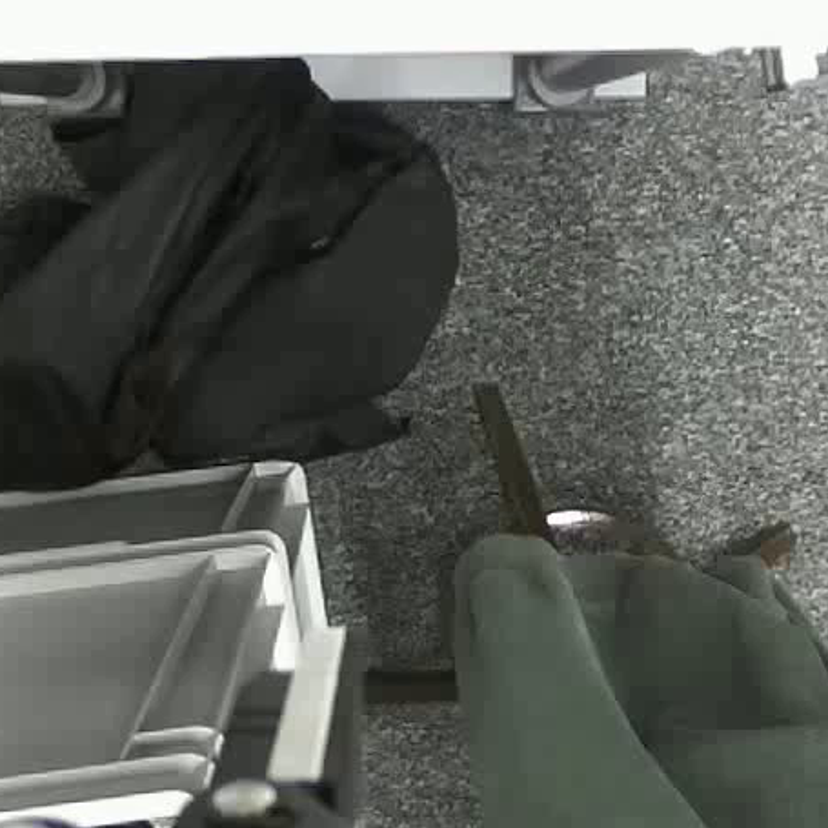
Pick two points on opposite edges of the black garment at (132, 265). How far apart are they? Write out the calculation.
True span ≈ 31.9 cm
Edges: (115, 119), (157, 462)
Span in pixels = √((157 - 115)² + (462 - 119)²) = 346 px
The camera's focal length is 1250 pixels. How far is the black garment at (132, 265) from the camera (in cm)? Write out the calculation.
Depth = focal length × true span / span in pixels = 1250 × 31.9 / 346 = 115.2 cm
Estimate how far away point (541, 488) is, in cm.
136.5
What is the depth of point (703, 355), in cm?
133.1
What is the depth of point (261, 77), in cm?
106.2
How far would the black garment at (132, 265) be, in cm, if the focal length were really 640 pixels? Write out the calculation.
Depth = focal length × true span / span in pixels = 640 × 31.9 / 346 = 59.0 cm
